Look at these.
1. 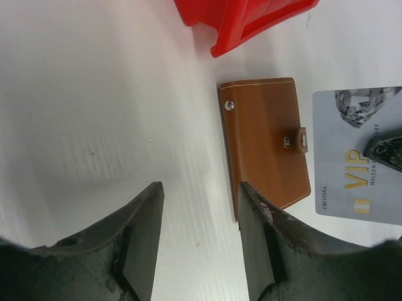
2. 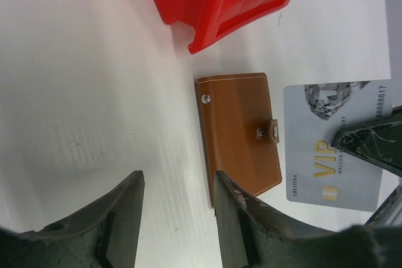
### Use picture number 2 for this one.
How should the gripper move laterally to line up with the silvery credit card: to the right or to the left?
right

